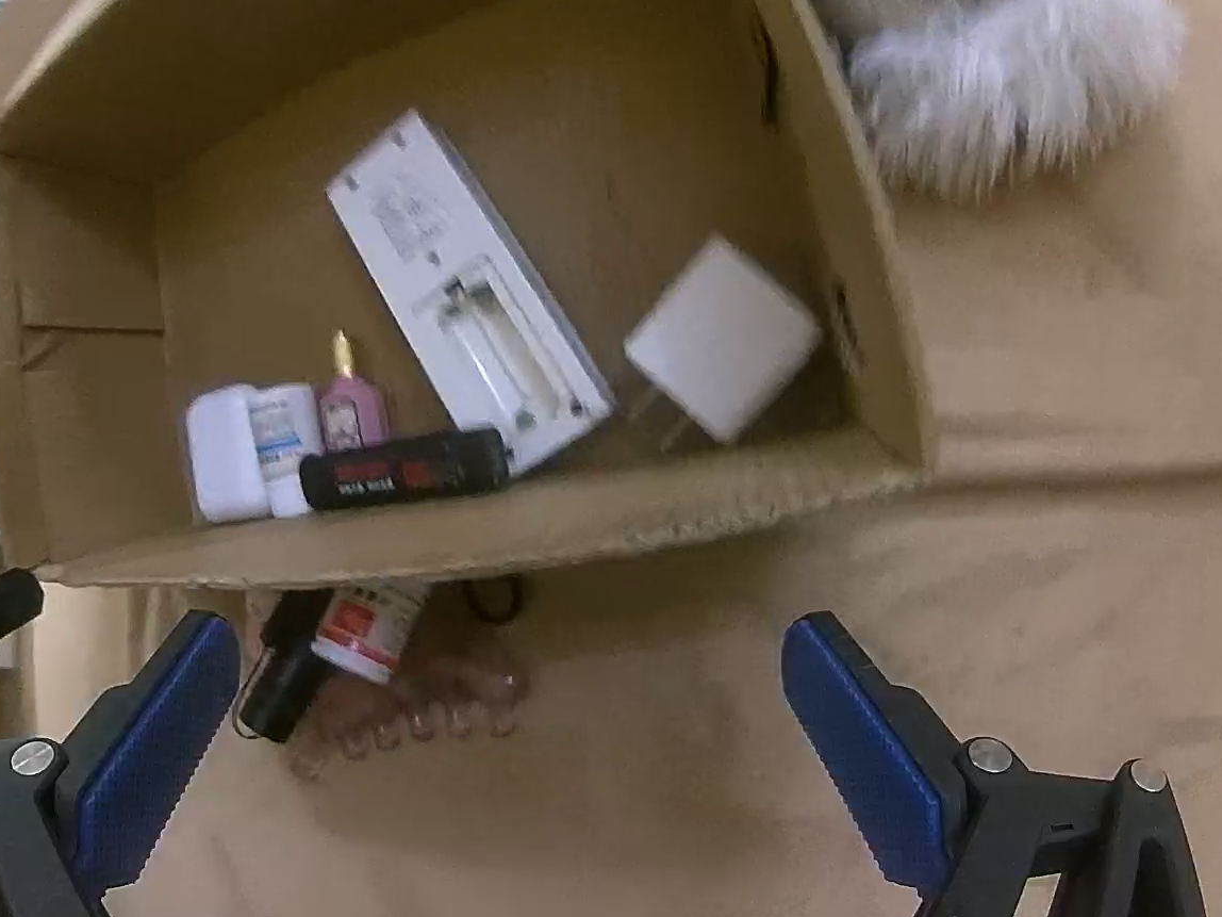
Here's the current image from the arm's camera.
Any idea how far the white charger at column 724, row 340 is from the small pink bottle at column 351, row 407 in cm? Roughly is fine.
~13 cm
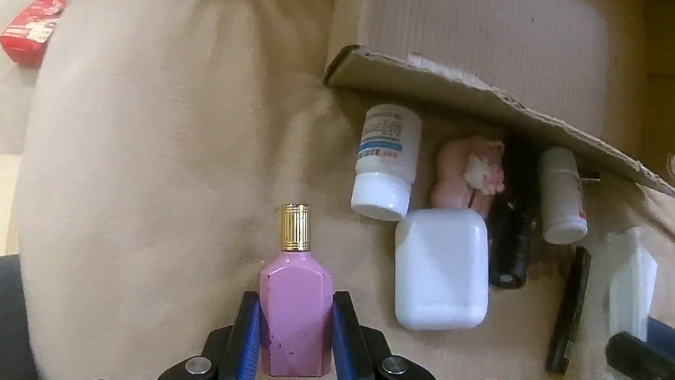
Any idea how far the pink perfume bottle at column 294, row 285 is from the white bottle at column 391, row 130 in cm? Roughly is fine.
~8 cm
